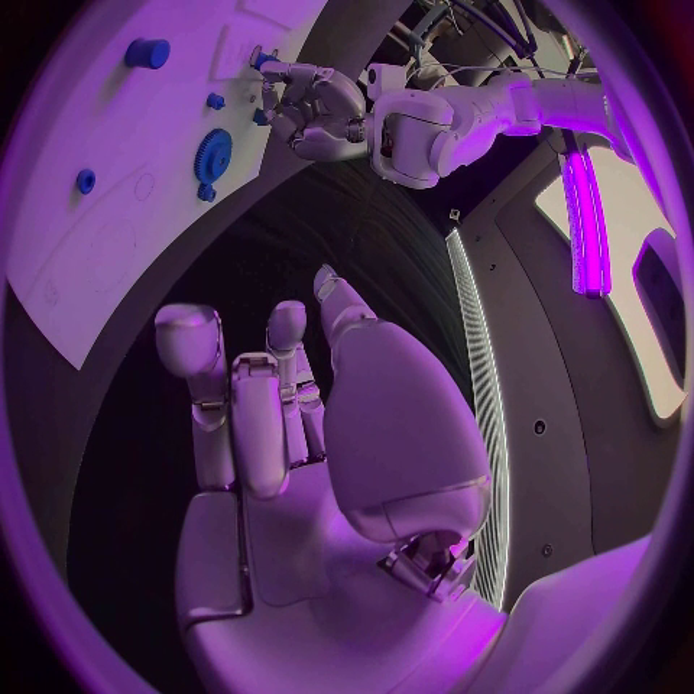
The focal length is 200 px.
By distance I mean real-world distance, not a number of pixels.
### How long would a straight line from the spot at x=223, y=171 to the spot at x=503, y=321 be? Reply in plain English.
Between the spot at x=223, y=171 and the spot at x=503, y=321, the distance is 1.99 m.

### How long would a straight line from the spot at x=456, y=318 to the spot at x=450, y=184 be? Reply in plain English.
Between the spot at x=456, y=318 and the spot at x=450, y=184, the distance is 1.80 m.

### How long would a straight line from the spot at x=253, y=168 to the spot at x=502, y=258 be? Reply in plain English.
Between the spot at x=253, y=168 and the spot at x=502, y=258, the distance is 2.35 m.

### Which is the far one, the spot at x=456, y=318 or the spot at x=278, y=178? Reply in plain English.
As for the spot at x=456, y=318 and the spot at x=278, y=178, the farther away is the spot at x=456, y=318.

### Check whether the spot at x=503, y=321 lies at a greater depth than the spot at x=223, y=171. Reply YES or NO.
YES

